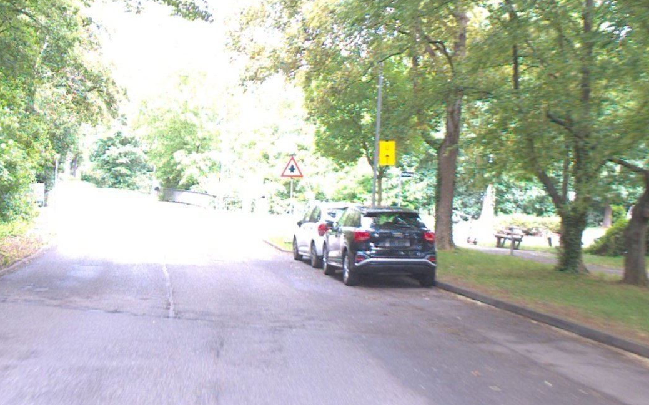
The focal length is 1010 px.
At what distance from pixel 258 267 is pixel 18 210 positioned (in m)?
13.4

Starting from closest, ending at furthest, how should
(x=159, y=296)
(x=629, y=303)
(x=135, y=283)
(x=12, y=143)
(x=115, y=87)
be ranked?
1. (x=629, y=303)
2. (x=159, y=296)
3. (x=135, y=283)
4. (x=12, y=143)
5. (x=115, y=87)

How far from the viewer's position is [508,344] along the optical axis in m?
11.6

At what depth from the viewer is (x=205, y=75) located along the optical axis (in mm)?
74381

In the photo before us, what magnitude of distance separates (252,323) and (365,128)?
81.1ft

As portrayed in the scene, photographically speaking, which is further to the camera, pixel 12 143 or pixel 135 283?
pixel 12 143

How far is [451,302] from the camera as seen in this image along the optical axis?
16.8 meters

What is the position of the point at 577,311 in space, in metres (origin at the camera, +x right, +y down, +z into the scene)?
(3.64, 1.50, 14.63)

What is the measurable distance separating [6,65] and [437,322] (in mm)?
15513

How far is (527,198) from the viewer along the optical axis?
6468 centimetres

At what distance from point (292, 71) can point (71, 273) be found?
37.9ft

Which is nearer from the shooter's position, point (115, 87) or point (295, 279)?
point (295, 279)

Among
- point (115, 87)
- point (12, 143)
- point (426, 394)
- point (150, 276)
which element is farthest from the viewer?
point (115, 87)

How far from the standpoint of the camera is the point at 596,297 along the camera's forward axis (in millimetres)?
16774

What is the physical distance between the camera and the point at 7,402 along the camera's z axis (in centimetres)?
778

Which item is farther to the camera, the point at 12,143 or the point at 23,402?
the point at 12,143

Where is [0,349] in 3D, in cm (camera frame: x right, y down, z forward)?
(-340, 147, 1051)

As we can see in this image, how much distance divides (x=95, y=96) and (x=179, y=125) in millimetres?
34404

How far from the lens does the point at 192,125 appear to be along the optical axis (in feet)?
242

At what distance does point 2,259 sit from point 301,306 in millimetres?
10851

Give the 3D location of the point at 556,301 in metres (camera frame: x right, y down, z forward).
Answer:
(3.67, 1.50, 16.05)

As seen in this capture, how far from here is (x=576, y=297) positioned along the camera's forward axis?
1657cm

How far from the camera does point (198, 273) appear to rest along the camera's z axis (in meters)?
21.9
